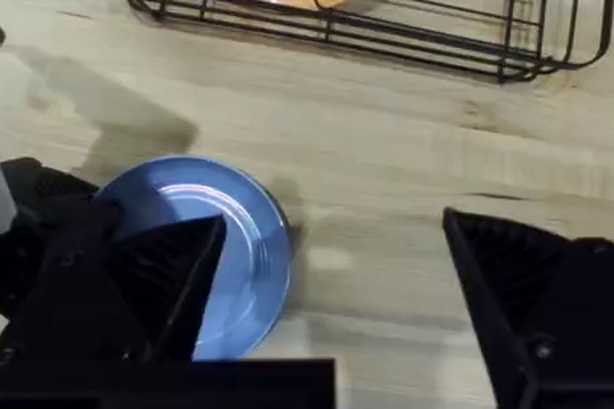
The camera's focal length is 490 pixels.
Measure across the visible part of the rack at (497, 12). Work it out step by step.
Real size ≈ 38.0 cm
Edges: (149, 15), (612, 15)
Size in the image = 612 - 149 = 463 px
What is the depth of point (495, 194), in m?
0.438
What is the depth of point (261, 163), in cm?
42.5
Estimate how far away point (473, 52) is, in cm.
45.3
